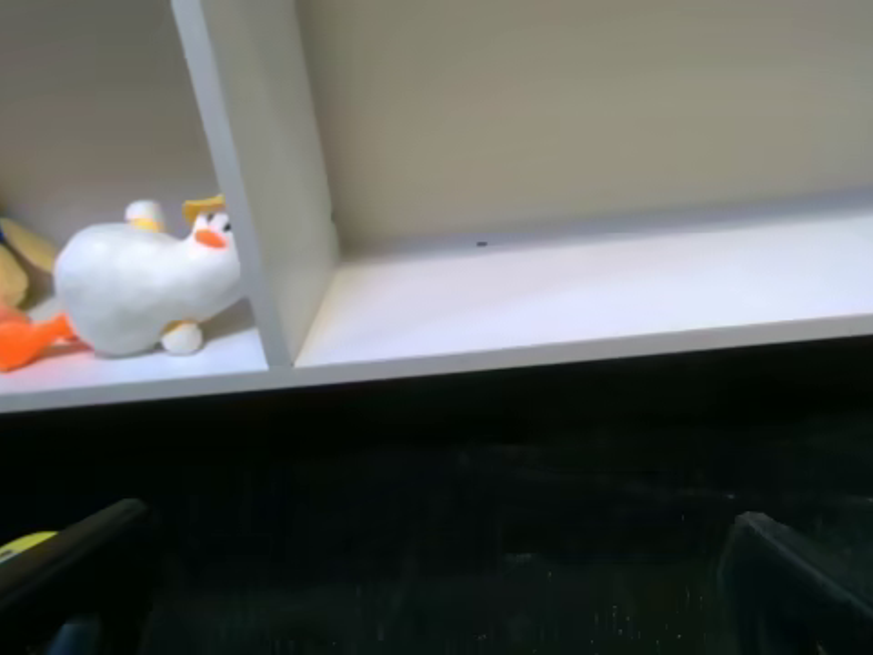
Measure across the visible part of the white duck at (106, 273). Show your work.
Physical span ≈ 7.5 cm
Edge pixels: (102, 224), (114, 354)
Span in pixels = √((114 - 102)² + (354 - 224)²) = 131 px
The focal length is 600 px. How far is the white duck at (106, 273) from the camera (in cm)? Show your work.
Depth = focal length · physical span / span in pixels = 600 · 7.5 / 131 = 34.4 cm
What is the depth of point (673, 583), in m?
0.277
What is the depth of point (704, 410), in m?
0.387
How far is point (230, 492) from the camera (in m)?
0.372
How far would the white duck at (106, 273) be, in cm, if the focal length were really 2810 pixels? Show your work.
Depth = focal length · physical span / span in pixels = 2810 · 7.5 / 131 = 160.9 cm
